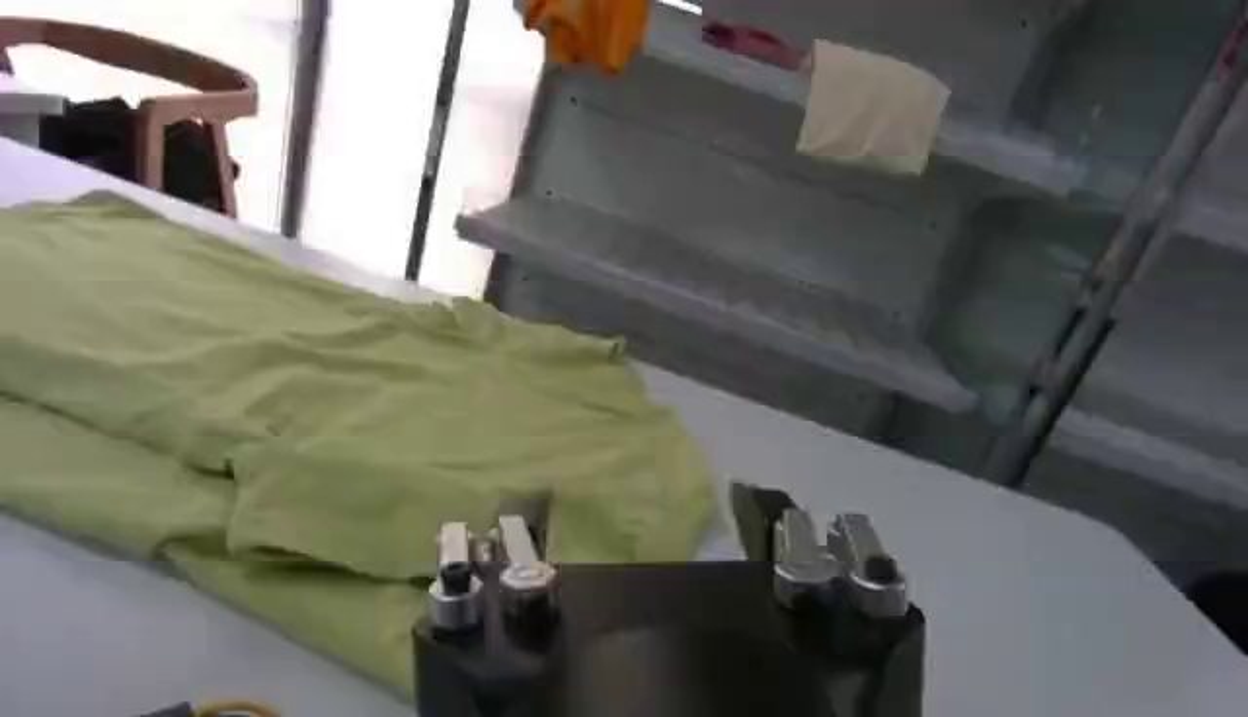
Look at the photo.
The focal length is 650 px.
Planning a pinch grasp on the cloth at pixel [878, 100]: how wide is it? about 18.8 centimeters
